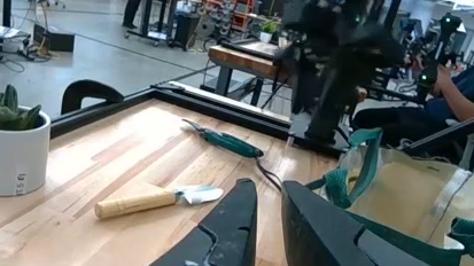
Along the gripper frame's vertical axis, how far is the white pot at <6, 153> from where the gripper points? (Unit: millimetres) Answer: 86 millimetres down
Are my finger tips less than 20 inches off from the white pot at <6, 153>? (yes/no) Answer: yes
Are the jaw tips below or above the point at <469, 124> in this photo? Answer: below
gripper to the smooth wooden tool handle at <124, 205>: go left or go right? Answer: left
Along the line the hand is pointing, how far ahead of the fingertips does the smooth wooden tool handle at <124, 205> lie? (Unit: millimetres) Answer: 257 millimetres
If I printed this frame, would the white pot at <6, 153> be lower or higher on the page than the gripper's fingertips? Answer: higher
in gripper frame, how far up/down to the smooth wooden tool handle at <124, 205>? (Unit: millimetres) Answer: 149 millimetres down
